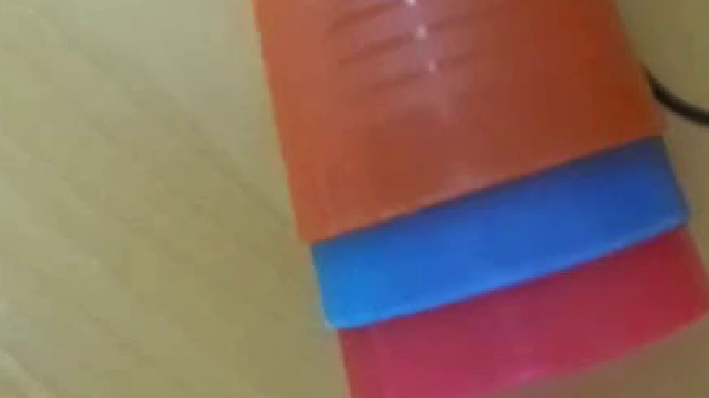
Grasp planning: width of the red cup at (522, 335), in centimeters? About 1.7 cm.
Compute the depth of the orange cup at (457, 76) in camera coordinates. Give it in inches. About 8.1 in.
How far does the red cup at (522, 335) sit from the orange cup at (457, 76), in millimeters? About 46 mm.
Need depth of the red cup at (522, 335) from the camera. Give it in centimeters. About 20.5 cm.
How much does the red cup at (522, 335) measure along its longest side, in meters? About 0.070 m.
